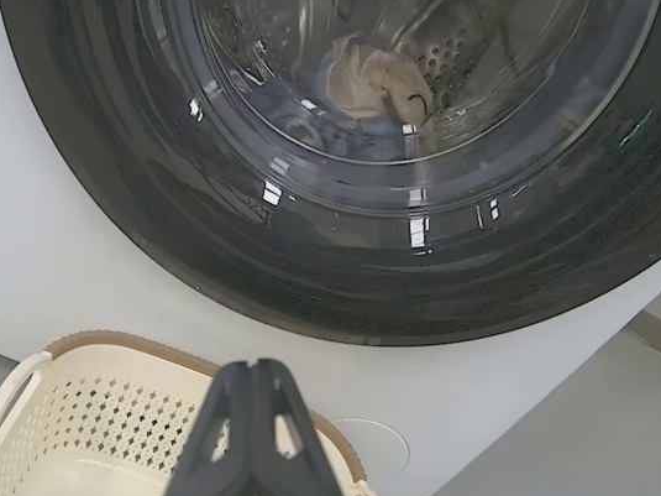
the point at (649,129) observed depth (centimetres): 37.7
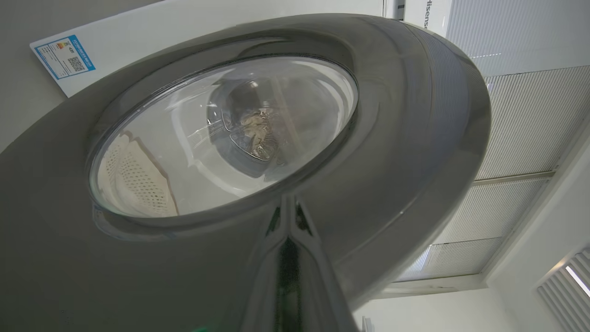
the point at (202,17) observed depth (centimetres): 37.9
